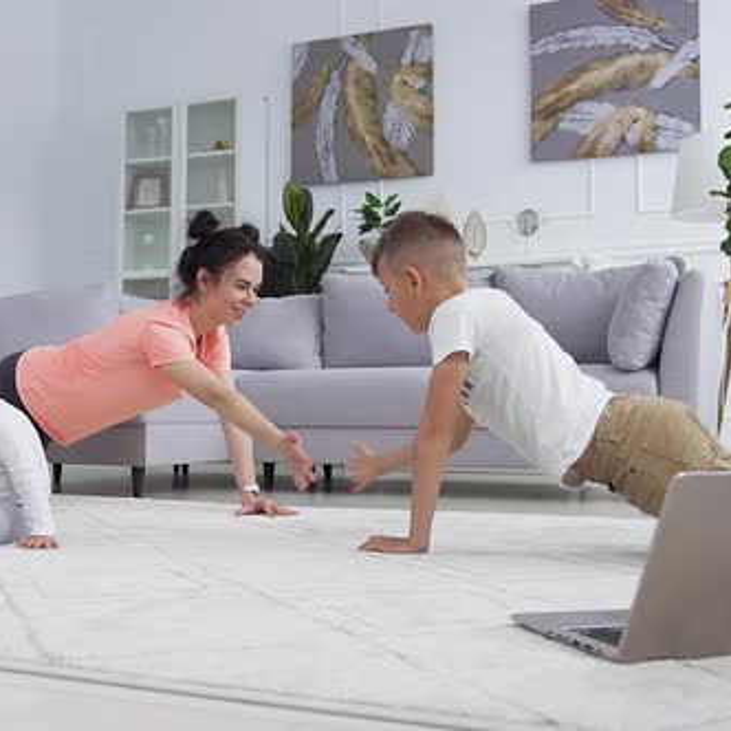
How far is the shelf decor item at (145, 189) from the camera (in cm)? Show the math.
Opposite edges: (126, 195), (168, 195)
Actual span: about 26.0 cm
Apparent span = 168 - 126 = 42 px
Focal length: about 1110 px
Distance from the camera = focal length * actual span / apparent span = 1110 * 26.0 / 42 = 687.1 cm
